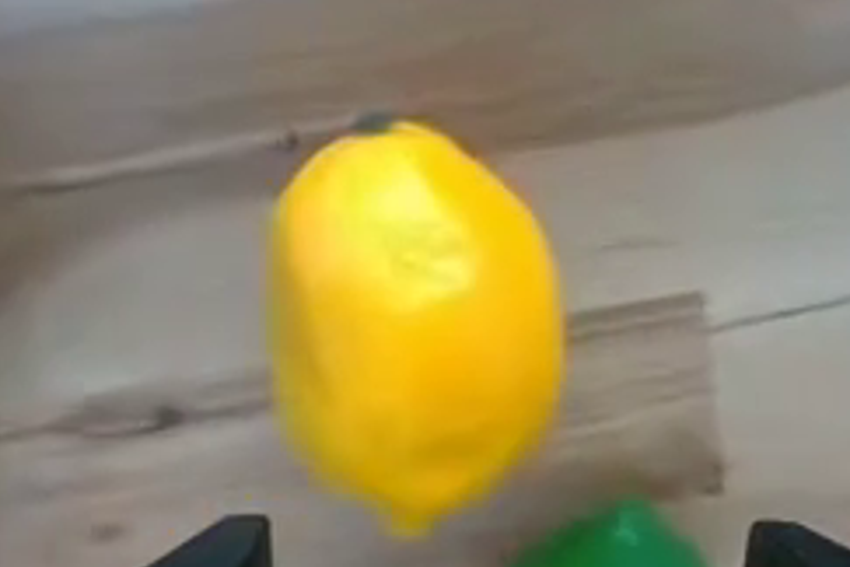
Judging from the image, the small yellow toy lemon is about 7 centimetres long.
The small yellow toy lemon is approximately 5 centimetres in width.
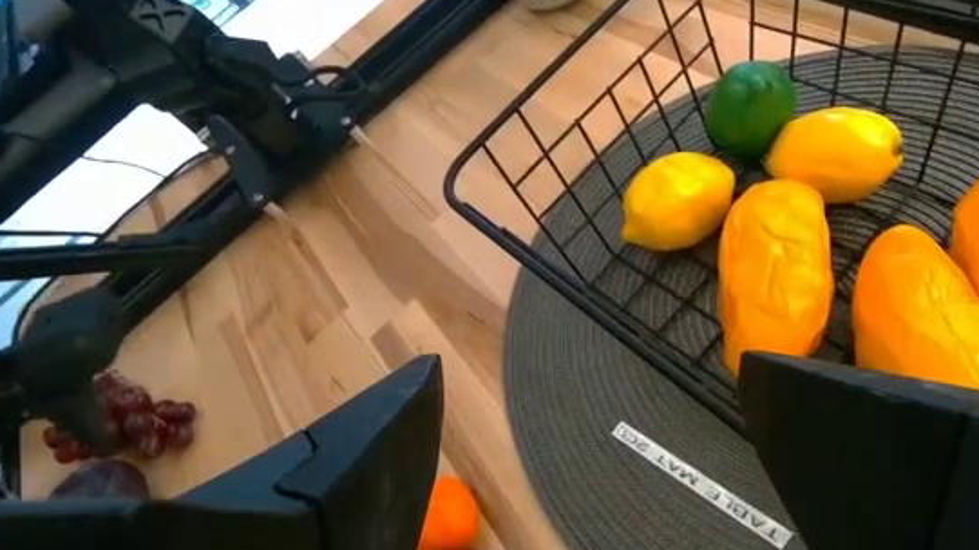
The green avocado is approximately 4 centimetres in width.
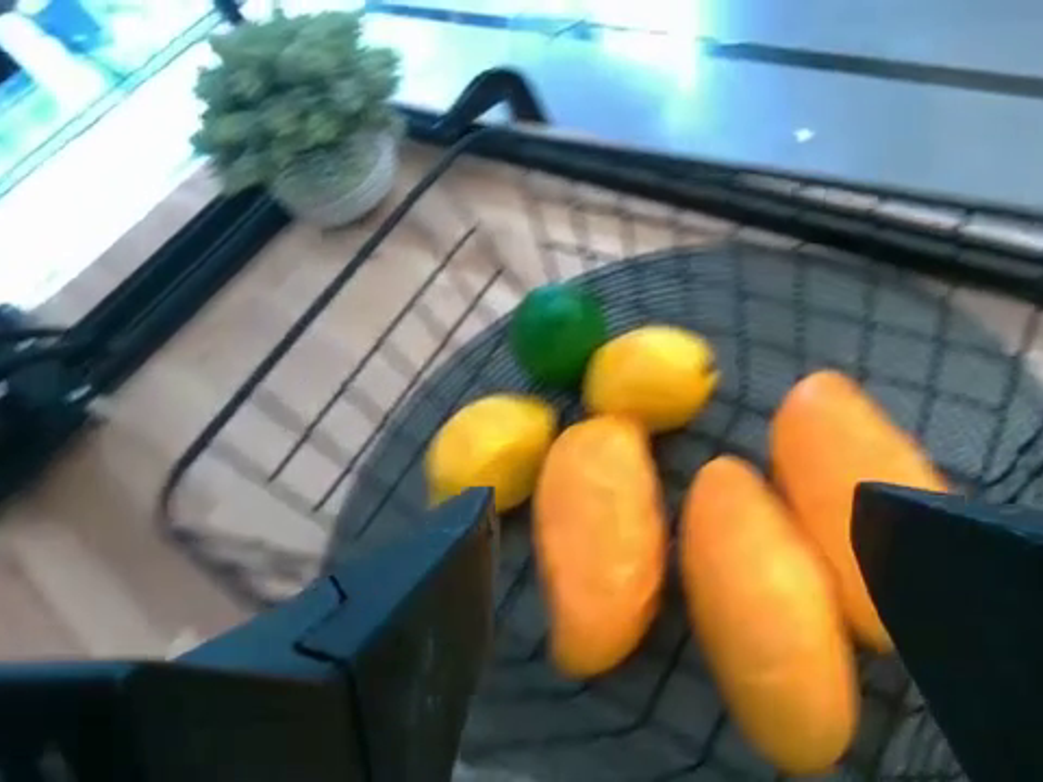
The lemon near column 650, row 376 is approximately 6 centimetres in width.
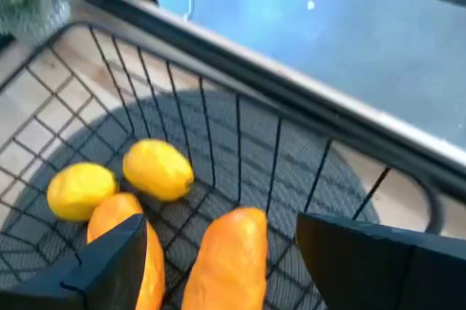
The yellow lemon near column 158, row 171 is approximately 5 centimetres in width.
